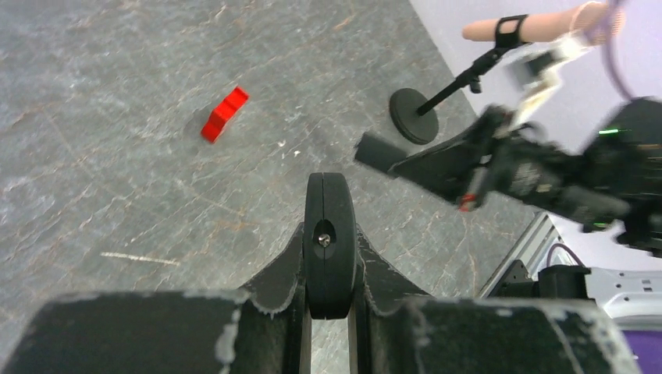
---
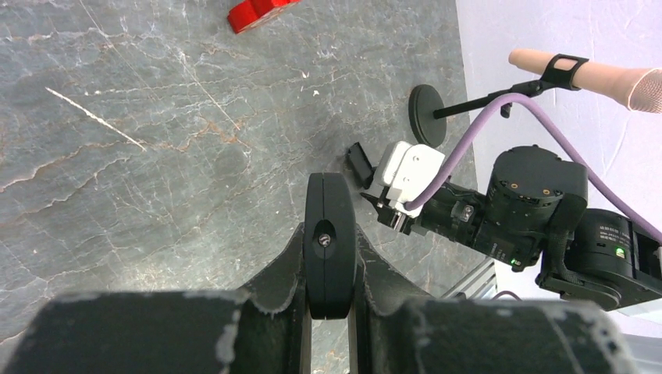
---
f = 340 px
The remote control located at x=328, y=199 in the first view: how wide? 1.4 cm wide.
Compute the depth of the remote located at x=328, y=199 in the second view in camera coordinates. 9.2 cm.
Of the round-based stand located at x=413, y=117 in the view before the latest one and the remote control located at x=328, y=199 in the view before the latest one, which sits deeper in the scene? Looks like the round-based stand.
